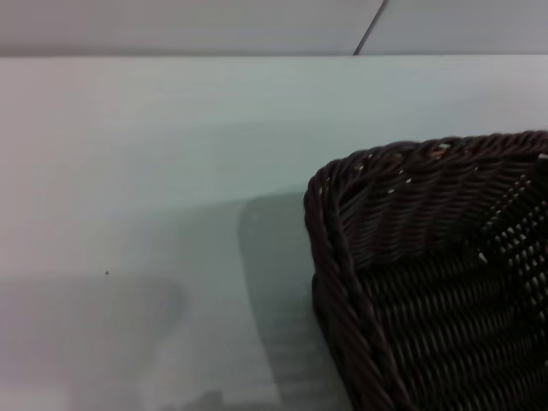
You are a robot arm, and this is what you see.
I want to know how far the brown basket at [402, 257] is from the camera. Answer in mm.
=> 443 mm
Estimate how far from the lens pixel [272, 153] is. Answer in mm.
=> 487 mm
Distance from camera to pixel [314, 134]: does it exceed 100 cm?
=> nope
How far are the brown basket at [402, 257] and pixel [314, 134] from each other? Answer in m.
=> 0.149 m
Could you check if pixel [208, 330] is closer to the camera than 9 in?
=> nope
